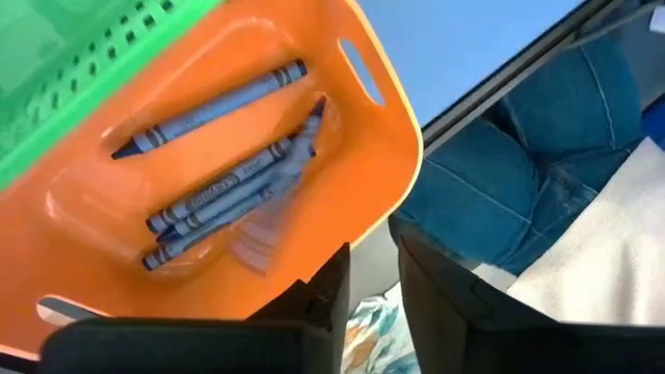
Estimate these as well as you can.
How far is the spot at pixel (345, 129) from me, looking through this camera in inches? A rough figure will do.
Approx. 7 inches
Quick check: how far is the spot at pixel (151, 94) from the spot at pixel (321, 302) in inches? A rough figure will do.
Approx. 5 inches
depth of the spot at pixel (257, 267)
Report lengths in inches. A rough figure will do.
Approx. 7 inches
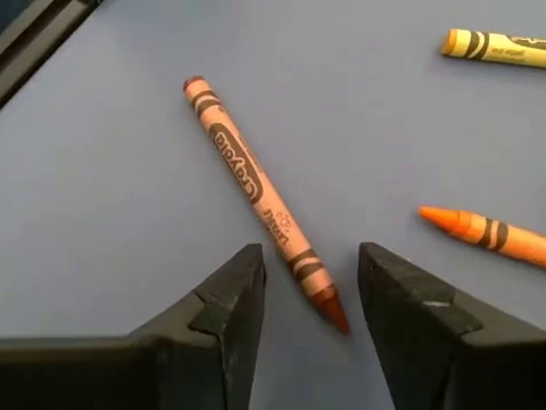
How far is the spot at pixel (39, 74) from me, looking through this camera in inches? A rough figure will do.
Approx. 5 inches
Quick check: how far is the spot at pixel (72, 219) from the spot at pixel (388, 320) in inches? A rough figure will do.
Approx. 3 inches
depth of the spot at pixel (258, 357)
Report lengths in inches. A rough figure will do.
Approx. 4 inches
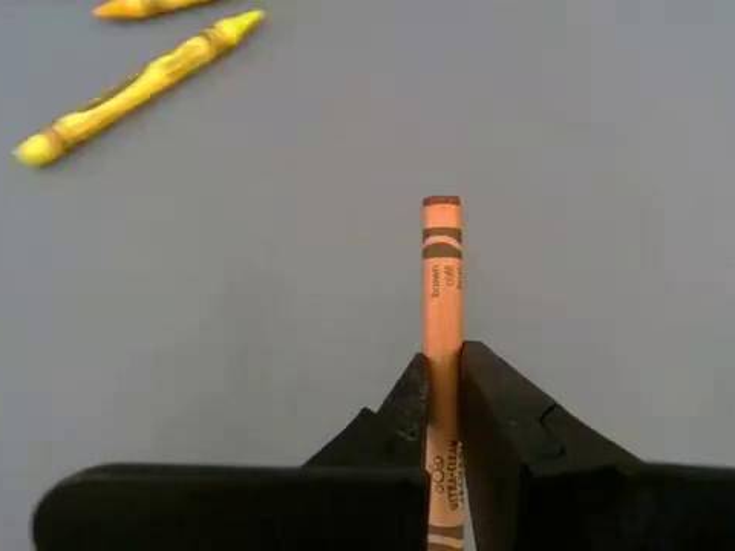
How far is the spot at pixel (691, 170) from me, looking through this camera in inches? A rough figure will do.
Approx. 7 inches
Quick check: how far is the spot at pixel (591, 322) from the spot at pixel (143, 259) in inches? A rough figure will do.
Approx. 6 inches
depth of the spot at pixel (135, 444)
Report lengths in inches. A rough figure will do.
Approx. 6 inches
